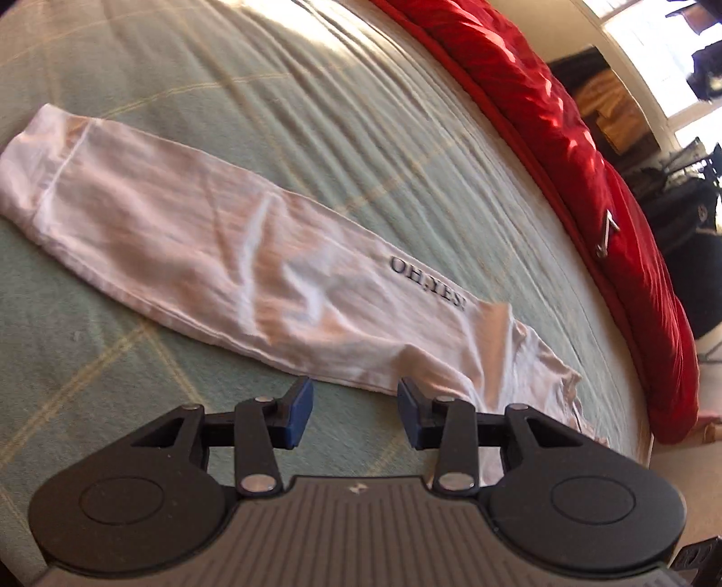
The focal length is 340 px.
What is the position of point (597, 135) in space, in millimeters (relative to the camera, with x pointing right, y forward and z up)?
(1147, 1152, 809)

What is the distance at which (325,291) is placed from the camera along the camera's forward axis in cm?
22.5

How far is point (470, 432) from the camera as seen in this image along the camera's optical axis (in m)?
0.078

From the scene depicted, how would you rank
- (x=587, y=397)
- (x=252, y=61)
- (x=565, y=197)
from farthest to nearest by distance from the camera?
(x=565, y=197) > (x=587, y=397) > (x=252, y=61)

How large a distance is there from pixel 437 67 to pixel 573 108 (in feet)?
1.472

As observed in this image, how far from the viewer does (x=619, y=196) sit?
653 millimetres

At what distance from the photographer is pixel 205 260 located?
0.184m

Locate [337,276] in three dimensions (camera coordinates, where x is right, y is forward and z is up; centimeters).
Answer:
(-1.4, 23.3, 2.0)

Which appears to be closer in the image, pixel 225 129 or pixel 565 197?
pixel 225 129

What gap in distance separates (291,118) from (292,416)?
0.258 metres

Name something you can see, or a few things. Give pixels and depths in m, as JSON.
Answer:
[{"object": "green checked bed cover", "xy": [271, 90], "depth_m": 0.256}]

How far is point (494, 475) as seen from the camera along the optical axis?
24.6cm

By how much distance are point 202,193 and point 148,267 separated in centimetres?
6.1

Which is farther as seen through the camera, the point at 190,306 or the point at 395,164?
the point at 395,164

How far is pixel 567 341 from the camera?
42.7 centimetres

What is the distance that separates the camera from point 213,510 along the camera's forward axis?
0.051 m

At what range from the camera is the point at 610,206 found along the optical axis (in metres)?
0.595

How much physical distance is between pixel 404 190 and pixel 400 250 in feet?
0.243
